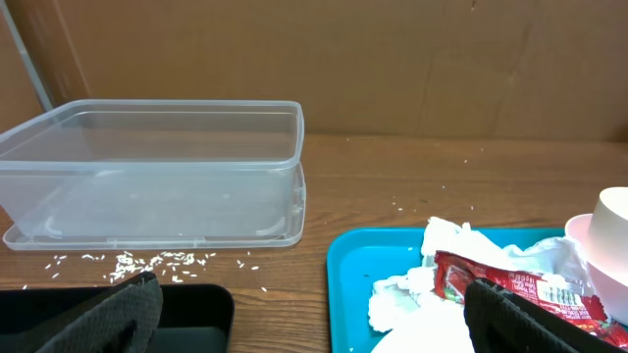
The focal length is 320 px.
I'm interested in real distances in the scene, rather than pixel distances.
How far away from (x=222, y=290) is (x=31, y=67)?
1.966 feet

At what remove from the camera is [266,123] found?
0.45 meters

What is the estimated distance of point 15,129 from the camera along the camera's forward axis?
13.41 inches

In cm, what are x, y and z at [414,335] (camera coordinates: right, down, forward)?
(8.1, 12.9, 25.9)

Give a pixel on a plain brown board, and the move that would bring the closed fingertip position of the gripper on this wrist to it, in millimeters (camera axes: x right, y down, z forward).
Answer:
[343, 60], offset (49, -236, 450)

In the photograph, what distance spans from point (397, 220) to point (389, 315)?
0.15 metres

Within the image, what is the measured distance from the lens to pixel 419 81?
1.850ft

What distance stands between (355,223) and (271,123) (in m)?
0.18

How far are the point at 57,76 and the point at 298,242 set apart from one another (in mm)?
554

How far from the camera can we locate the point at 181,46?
1.773 feet

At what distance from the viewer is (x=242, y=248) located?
350 millimetres

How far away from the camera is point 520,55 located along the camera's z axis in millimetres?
540

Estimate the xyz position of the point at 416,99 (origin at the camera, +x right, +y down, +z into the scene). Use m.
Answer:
(0.184, -0.143, 0.580)

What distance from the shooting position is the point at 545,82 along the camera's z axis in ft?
1.85

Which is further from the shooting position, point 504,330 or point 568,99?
point 568,99

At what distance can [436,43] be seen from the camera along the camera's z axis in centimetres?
52.9

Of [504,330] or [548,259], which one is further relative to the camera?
[548,259]

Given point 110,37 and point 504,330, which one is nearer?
point 504,330
